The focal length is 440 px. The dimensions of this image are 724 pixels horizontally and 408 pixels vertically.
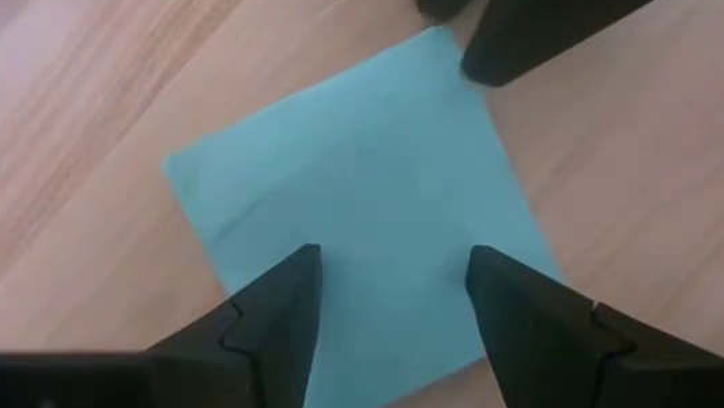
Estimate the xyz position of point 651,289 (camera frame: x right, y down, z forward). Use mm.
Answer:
(61, 18, 93)

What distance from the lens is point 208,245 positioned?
9.6cm

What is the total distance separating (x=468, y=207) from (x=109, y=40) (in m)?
0.087

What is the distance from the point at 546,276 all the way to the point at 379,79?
54mm

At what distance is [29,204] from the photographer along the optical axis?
0.313 feet

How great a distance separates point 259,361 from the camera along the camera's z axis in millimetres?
61

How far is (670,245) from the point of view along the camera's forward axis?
0.093m

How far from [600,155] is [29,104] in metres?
0.126

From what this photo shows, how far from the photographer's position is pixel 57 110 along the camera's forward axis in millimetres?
96

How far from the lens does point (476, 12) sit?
3.76 inches

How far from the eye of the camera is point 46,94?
0.318 feet

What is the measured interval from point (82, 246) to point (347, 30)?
0.243ft

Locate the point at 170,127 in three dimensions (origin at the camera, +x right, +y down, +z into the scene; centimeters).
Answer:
(-4.1, -1.7, 9.5)

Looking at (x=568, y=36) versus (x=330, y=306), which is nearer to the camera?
(x=568, y=36)

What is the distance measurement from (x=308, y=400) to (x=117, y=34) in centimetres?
9.1

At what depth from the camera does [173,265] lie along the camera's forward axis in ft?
0.307

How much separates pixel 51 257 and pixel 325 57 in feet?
0.243

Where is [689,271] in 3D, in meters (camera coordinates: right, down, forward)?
(0.069, 0.014, 0.093)

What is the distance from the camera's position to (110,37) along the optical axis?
0.318 ft
